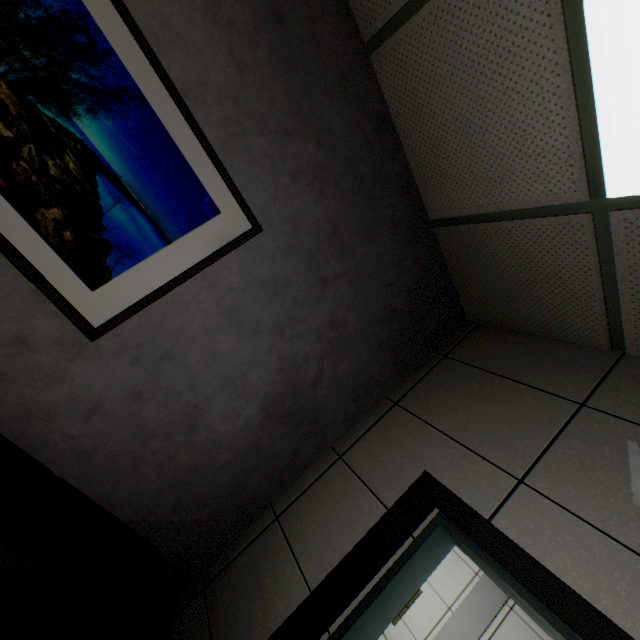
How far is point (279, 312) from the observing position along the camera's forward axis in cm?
172

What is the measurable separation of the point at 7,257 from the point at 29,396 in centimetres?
56

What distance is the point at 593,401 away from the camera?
4.87ft

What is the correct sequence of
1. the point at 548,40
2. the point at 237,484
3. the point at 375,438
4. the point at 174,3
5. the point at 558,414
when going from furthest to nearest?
the point at 375,438 > the point at 237,484 > the point at 558,414 > the point at 174,3 > the point at 548,40

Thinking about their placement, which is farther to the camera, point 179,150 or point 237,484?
point 237,484

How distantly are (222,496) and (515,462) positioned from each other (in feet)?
4.91

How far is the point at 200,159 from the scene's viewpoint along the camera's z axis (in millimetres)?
1413

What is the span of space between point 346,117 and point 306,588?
2.30 metres

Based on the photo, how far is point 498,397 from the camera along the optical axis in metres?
1.75

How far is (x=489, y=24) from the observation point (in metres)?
1.21

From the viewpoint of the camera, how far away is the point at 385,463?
1.76m

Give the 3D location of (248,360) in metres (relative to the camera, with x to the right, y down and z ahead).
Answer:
(-0.38, 0.21, 1.69)

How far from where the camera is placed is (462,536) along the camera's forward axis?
4.32 feet

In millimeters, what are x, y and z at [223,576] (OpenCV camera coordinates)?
(-511, 1357, 1693)

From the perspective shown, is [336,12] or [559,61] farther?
[336,12]

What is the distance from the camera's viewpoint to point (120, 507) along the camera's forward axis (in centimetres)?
154

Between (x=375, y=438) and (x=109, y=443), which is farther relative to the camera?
(x=375, y=438)

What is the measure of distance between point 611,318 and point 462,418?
860 millimetres

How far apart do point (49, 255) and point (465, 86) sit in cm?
187

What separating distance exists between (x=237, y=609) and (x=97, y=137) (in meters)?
2.15

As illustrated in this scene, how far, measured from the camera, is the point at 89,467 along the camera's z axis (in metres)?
1.45

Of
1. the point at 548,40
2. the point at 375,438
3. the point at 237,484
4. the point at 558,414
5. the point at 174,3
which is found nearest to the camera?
the point at 548,40

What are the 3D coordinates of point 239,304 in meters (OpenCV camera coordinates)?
(-0.41, -0.08, 1.62)
